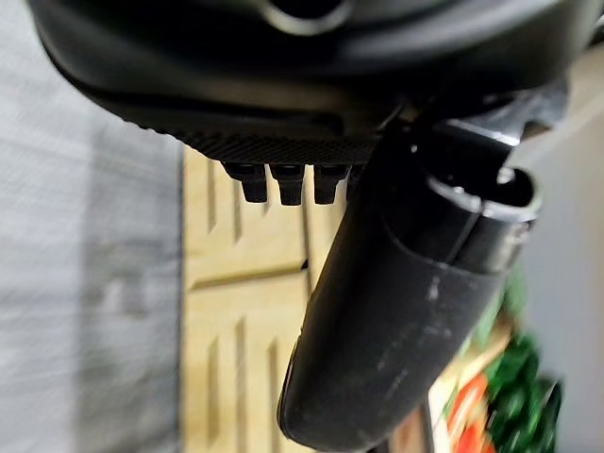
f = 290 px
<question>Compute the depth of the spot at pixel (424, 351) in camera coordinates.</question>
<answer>Roughly 66 millimetres.</answer>
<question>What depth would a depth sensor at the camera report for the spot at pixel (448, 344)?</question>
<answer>Maybe 66 millimetres.</answer>
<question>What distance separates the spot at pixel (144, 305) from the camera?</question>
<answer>723 millimetres, roughly.</answer>
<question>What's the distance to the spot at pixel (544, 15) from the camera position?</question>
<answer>39 millimetres.</answer>
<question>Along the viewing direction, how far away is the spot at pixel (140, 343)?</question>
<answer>696 millimetres from the camera.</answer>
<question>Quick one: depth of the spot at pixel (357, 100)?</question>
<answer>That's 51 millimetres.</answer>
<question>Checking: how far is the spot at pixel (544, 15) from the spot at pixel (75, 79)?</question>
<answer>I get 76 millimetres.</answer>
